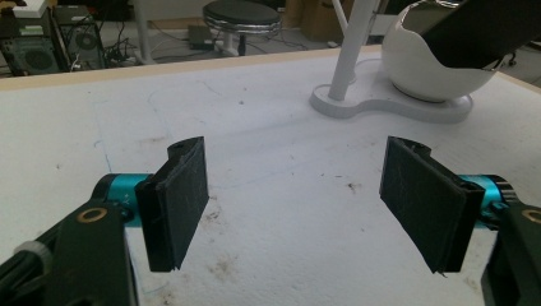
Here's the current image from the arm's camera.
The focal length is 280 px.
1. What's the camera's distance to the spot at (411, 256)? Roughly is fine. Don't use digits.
Nineteen centimetres.
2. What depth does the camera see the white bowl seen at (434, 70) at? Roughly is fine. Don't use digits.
Thirty-one centimetres.
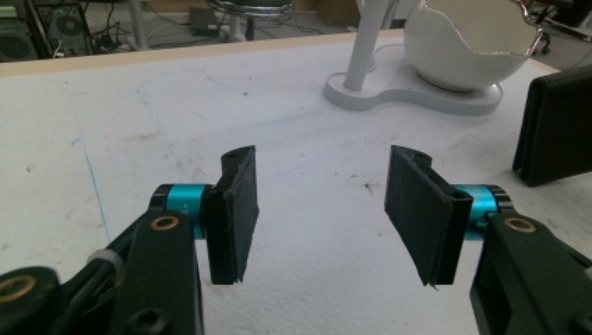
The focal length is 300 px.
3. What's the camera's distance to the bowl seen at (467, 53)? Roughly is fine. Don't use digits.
Thirty centimetres.
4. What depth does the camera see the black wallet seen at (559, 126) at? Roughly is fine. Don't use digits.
Twenty-four centimetres.
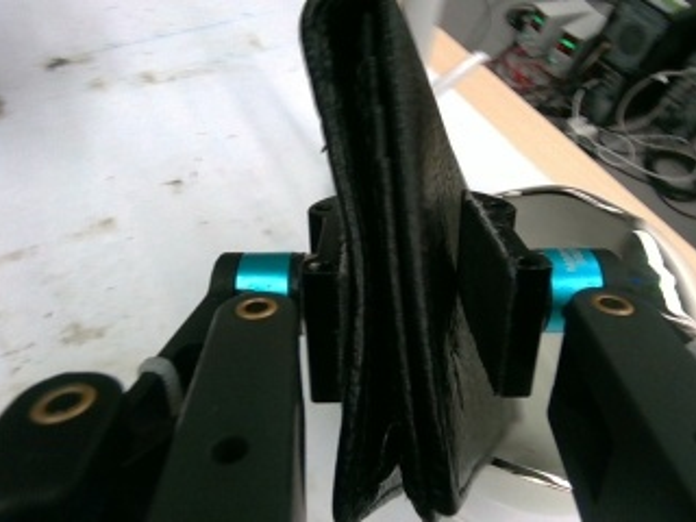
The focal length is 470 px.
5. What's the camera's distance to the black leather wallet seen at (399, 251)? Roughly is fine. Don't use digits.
Eight centimetres.
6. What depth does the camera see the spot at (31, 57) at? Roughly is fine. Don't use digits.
Thirty-eight centimetres.
